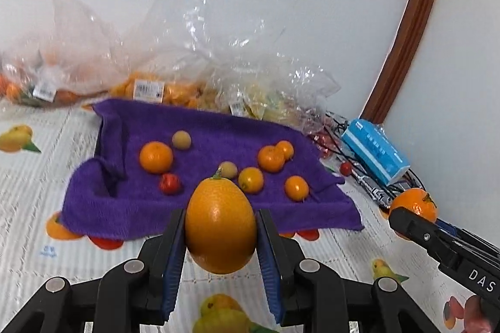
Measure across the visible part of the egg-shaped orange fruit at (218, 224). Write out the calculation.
Actual span: about 4.1 cm
Opposite edges: (201, 181), (237, 270)
Span in the image = sqrt((237 - 201)^2 + (270 - 181)^2) = 96 px
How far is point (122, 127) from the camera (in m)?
0.364
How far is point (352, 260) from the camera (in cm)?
29.9
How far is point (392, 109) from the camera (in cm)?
68.7
